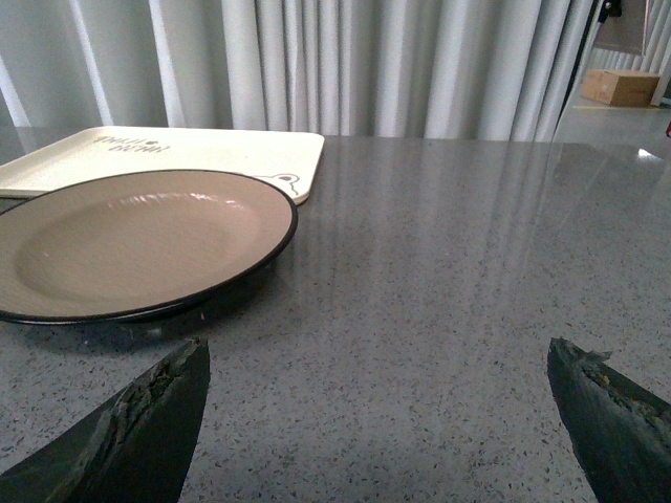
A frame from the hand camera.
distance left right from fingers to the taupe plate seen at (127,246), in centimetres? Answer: From here, 17.5 cm left.
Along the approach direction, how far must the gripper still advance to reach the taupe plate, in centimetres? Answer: Close to 21.5 cm.
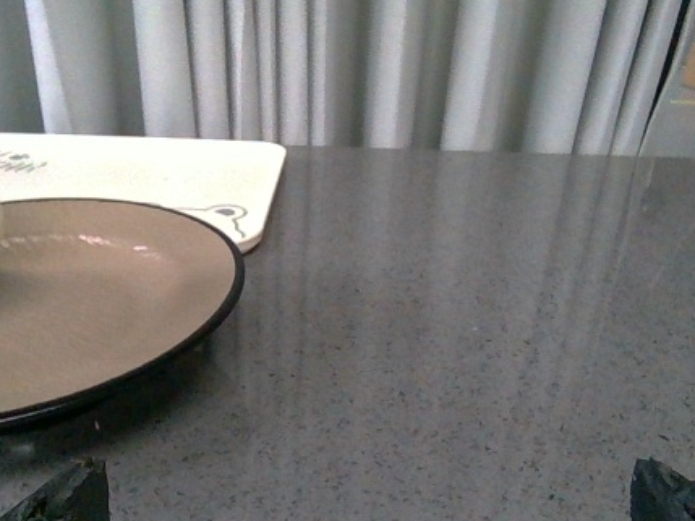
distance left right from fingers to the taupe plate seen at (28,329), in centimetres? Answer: From here, 14.8 cm left.
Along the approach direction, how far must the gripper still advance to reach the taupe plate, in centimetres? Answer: Close to 20.7 cm.
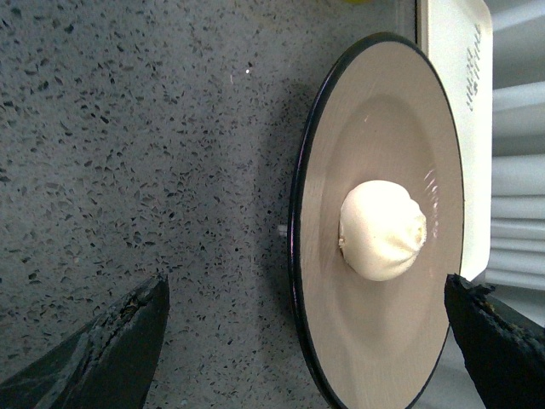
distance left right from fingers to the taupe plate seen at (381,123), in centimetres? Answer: From here, 6.2 cm right.
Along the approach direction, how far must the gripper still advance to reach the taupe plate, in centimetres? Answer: Close to 14.2 cm.
